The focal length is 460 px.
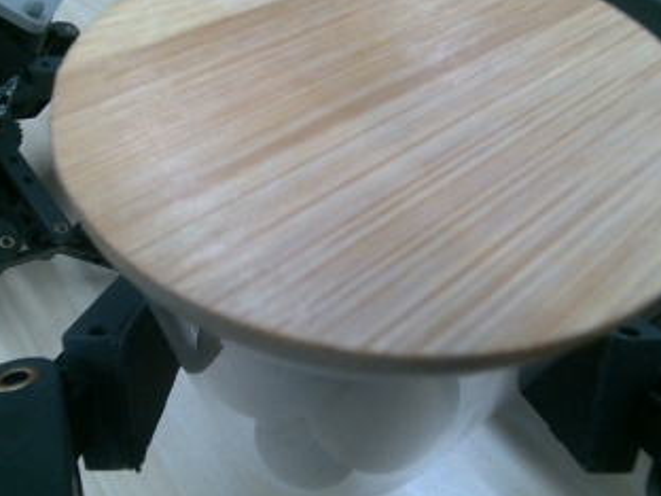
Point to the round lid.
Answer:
(388,162)

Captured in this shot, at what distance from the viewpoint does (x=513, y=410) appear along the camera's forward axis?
19.9 cm

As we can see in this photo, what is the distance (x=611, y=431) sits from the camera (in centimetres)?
7.5

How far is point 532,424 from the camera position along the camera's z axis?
0.197 metres

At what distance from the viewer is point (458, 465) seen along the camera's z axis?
0.607 feet

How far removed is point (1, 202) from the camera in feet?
0.607

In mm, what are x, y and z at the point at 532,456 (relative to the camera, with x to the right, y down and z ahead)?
(80, 83, 189)

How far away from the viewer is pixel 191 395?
19.3 cm

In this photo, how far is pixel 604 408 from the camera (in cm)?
7.4

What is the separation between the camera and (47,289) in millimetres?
217
